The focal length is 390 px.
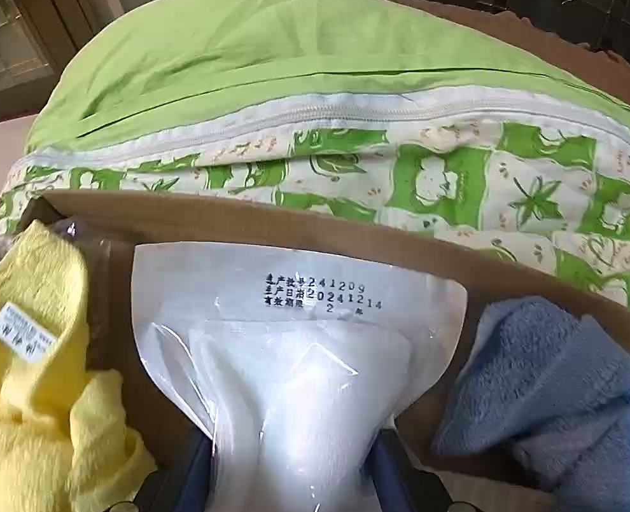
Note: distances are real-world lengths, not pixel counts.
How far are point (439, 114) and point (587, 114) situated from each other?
70mm

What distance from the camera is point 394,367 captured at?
107 mm

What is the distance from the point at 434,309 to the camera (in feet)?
0.39

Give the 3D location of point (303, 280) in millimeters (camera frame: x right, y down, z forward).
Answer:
(-3, 7, 114)

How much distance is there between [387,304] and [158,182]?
0.472 feet

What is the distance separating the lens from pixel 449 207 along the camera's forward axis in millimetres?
171

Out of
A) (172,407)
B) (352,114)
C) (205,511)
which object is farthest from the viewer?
(352,114)

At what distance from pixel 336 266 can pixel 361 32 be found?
13.1 centimetres

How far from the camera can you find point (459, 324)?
0.12m

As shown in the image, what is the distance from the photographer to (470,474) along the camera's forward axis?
111 mm

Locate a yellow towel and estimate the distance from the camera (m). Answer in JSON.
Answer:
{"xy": [23, 408], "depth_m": 0.086}

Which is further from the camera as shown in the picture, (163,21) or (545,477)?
(163,21)

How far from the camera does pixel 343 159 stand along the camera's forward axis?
0.581 ft

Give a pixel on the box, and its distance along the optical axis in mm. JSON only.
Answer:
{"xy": [296, 217], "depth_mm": 127}

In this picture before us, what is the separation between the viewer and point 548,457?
9.2 centimetres

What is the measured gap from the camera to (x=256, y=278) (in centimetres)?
11.3

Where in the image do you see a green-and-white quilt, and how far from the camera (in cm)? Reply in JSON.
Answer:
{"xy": [614, 224], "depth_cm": 14.5}

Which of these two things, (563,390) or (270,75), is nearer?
(563,390)

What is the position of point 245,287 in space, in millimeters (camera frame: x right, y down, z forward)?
(-20, 9, 111)

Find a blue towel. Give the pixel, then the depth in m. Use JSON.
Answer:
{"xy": [563, 408], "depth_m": 0.091}

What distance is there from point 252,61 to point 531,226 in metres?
0.16
